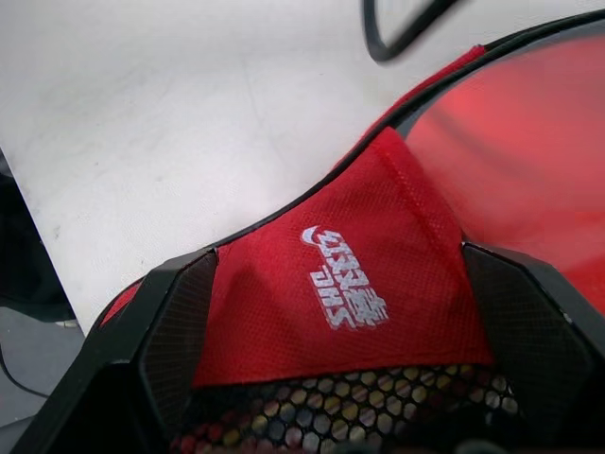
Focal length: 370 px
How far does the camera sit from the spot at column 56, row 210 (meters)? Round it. 0.16 m
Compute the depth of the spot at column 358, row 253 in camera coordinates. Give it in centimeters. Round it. 11 cm
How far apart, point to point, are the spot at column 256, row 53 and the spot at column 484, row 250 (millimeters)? 141 mm
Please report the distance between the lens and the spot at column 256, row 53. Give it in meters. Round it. 0.18 m
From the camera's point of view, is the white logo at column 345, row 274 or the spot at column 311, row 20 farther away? The spot at column 311, row 20
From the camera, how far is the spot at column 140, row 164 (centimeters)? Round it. 16 cm
